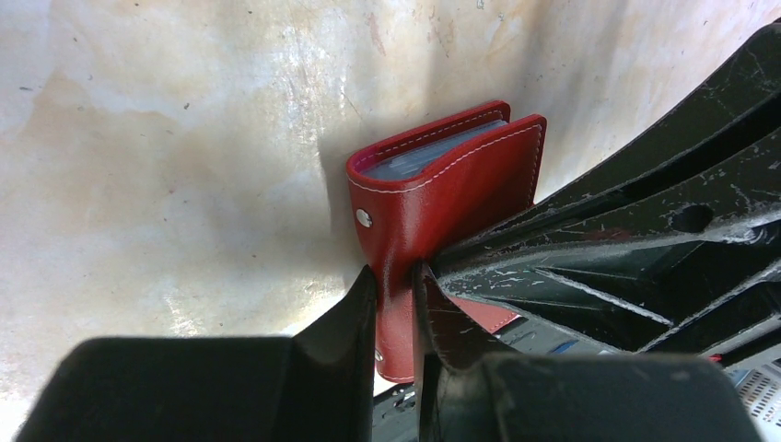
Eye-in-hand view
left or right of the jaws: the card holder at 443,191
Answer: Looks like right.
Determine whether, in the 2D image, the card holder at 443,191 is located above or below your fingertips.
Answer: In the 2D image, the card holder at 443,191 is above the fingertips.
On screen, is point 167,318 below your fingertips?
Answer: Yes.
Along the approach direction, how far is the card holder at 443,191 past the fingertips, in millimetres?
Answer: 8 millimetres from the fingertips.
